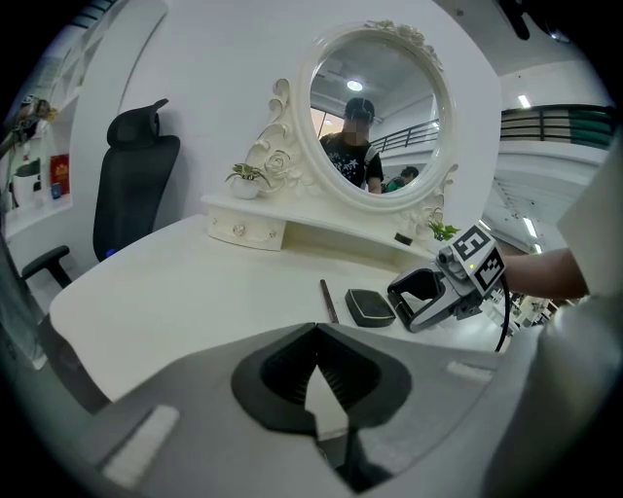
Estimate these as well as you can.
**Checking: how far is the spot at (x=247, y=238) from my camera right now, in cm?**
29.1

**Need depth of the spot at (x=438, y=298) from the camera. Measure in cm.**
18.0

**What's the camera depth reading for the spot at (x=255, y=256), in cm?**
28.0

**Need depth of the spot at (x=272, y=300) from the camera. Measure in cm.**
19.2

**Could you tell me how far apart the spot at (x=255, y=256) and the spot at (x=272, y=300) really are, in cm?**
12.0

